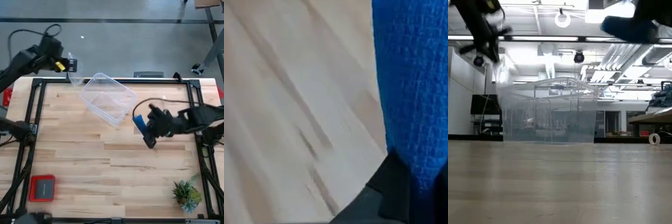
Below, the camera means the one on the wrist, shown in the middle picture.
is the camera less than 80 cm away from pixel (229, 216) Yes
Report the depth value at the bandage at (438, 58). Approximately 7.8 cm
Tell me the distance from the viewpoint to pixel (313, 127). Approximately 40.2 cm
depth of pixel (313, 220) Approximately 35.9 cm
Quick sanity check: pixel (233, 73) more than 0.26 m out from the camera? Yes
